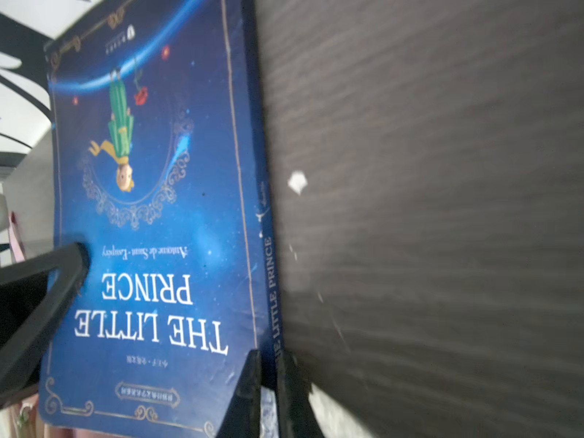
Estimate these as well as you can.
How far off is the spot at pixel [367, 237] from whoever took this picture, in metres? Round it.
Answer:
Approximately 0.08m.
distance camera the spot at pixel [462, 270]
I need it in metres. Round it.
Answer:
Estimated at 0.07m.
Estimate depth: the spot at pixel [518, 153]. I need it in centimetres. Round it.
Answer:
Looks like 6cm.
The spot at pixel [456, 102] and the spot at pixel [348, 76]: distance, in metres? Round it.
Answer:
Just about 0.03m.
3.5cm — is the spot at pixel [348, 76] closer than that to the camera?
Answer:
no
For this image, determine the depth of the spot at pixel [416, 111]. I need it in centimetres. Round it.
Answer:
It's about 7cm away.
